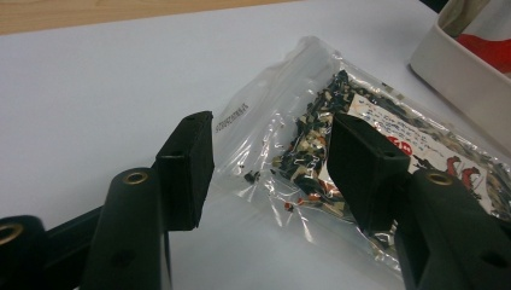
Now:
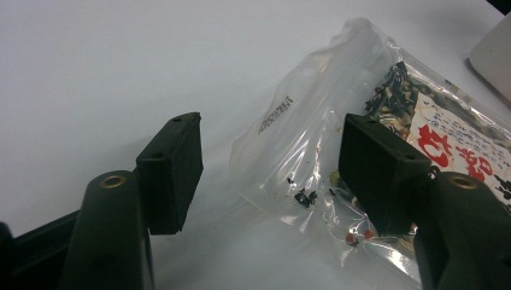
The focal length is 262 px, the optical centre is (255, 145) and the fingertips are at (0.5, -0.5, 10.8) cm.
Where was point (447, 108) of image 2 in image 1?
[380, 105]
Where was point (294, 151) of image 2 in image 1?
[245, 144]
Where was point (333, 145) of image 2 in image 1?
[278, 139]
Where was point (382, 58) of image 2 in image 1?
[327, 68]
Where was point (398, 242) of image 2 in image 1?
[323, 205]
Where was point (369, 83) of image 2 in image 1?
[312, 89]
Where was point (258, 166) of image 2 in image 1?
[216, 156]
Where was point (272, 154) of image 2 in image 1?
[229, 147]
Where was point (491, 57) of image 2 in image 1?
[425, 61]
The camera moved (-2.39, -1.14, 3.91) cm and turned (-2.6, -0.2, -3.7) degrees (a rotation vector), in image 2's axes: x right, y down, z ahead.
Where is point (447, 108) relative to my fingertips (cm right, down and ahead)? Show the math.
Same point in image 1: (380, 105)
Lens distortion: small
Corrected for the turn = (380, 105) rotated by (2.6, 0.2, 3.7) degrees = (385, 101)
Shift in x = 385 - 447 = -62 px
Pixels from centre = 385 - 255 = 130 px
Depth = (focal length × move right - pixels from centre × move ahead) / shift = (262 × (-2.39) - 130 × 3.91) / (-62) = (-626.18 - 508.3) / (-62) = -1134.48 / (-62) = 18.3 cm
Right of the camera ≈ 13.6 cm
Down from the camera ≈ -2.6 cm
From the fingertips = (right, down, depth) - fingertips = (13.6, -2.6, 18.3) - (0.5, -0.5, 10.8) = (13.1, -2.1, 7.5) cm
Between the fingers? no
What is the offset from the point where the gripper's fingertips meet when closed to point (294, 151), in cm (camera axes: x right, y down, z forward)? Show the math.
Same point in image 1: (245, 144)
Lens distortion: small
Corrected for the turn = (245, 144) rotated by (2.6, 0.2, 3.7) degrees = (246, 131)
Shift in x = 246 - 294 = -48 px
Pixels from centre = 246 - 255 = -9 px
Depth = (focal length × move right - pixels from centre × move ahead) / shift = (262 × (-2.39) - (-9) × 3.91) / (-48) = (-626.18 - (-35.19)) / (-48) = -590.99 / (-48) = 12.3 cm
Right of the camera = (x - centre x) × depth / focal length = (294 - 255) × 12.3 / 262 = 1.8 cm
Down from the camera = (y - centre y) × depth / focal length = (151 - 145) × 12.3 / 262 = 0.3 cm
From the fingertips = (right, down, depth) - fingertips = (1.8, 0.3, 12.3) - (0.5, -0.5, 10.8) = (1.3, 0.8, 1.5) cm
Between the fingers? maybe
